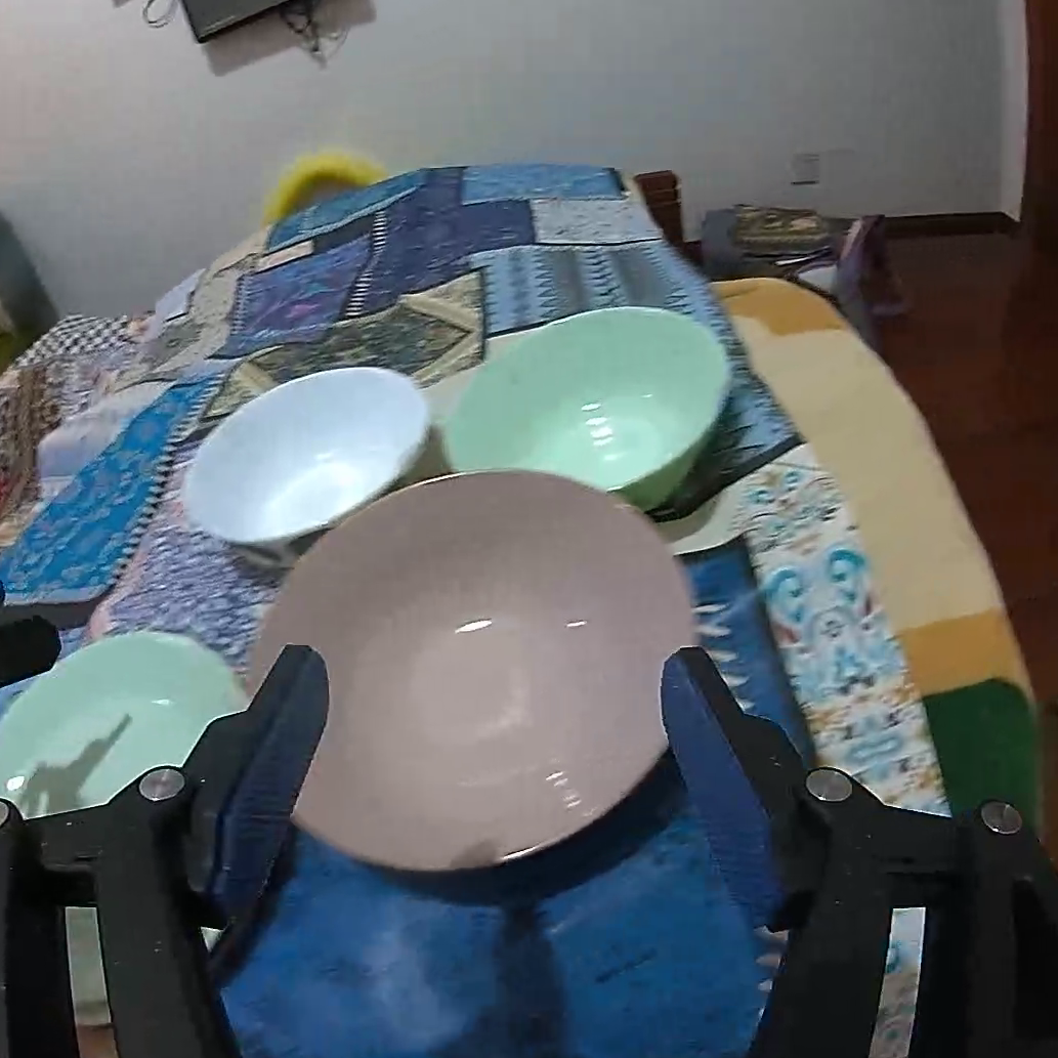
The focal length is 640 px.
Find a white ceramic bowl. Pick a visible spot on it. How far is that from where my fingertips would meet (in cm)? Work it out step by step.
Where the fingertips would meet: pixel (495, 681), depth ~ 12.9 cm
White ceramic bowl: pixel (308, 465), depth ~ 38.9 cm
Forward = object depth - fingertip depth = 38.9 - 12.9 = 26.0 cm
Right of the fingertips ~ -11.6 cm
Down from the fingertips ~ -6.2 cm
Straight-line distance = sqrt(forward**2 + right**2 + down**2) = sqrt(26.0**2 + (-11.6)**2 + (-6.2)**2) = 29.1 cm
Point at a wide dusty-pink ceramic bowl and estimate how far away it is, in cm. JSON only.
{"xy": [477, 665], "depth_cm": 25.1}
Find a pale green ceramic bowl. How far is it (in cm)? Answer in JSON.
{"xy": [591, 415], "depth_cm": 35.8}
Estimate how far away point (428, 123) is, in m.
1.331
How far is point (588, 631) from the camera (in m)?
0.231
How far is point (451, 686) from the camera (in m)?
0.248
